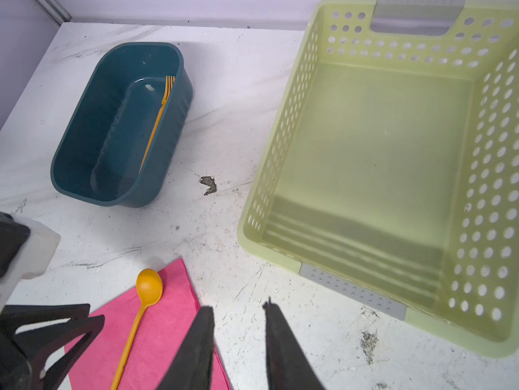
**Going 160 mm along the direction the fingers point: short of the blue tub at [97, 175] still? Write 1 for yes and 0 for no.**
1

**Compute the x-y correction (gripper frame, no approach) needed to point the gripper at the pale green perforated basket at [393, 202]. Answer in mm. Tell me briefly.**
It's 185 mm right and 49 mm down.

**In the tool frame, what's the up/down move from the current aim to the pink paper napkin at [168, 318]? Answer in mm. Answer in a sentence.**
To bring the jaws onto the pink paper napkin at [168, 318] vertically in the wrist view, the gripper should travel 185 mm down.

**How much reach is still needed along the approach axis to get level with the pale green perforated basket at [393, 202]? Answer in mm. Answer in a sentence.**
The approach depth from the fingertips to the pale green perforated basket at [393, 202] is about 165 mm.

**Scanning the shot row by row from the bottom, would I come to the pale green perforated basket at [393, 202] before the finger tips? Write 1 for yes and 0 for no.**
0.

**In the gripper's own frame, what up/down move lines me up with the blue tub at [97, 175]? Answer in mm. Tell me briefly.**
It's 74 mm down in the gripper's frame.

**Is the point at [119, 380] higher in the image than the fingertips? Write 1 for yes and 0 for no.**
0.

